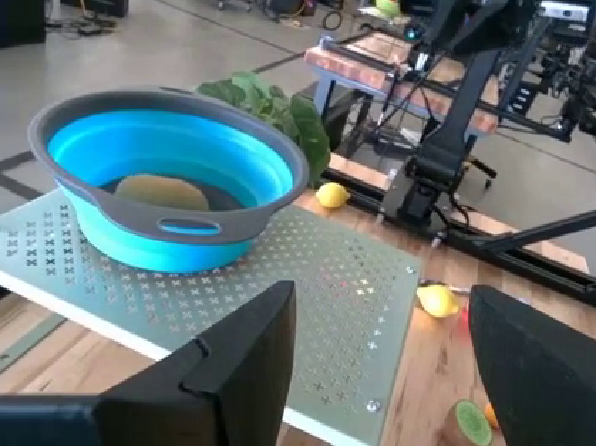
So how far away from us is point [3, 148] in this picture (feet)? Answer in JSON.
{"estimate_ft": 7.3}
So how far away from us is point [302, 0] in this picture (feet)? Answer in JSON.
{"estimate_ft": 16.4}
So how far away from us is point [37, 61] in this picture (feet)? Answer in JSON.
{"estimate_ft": 10.1}
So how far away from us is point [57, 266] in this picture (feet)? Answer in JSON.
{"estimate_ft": 1.1}
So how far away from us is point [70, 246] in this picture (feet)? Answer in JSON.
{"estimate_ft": 1.2}
